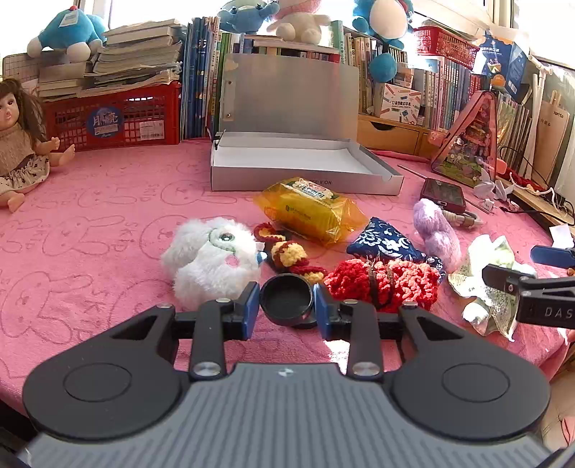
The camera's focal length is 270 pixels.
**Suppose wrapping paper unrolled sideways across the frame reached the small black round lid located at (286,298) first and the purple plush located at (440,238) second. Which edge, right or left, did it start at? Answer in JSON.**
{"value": "left"}

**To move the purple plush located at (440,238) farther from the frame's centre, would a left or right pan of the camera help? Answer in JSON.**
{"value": "left"}

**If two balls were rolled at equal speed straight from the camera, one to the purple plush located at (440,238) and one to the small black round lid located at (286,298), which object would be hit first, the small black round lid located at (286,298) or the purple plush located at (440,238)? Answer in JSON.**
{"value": "the small black round lid"}

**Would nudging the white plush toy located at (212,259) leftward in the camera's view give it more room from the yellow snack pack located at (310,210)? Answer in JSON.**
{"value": "yes"}

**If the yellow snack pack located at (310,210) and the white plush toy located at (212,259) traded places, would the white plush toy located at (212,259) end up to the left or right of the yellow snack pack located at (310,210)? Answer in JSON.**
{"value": "right"}

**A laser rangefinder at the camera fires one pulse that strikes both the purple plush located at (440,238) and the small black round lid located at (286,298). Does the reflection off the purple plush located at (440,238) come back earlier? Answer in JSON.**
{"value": "no"}

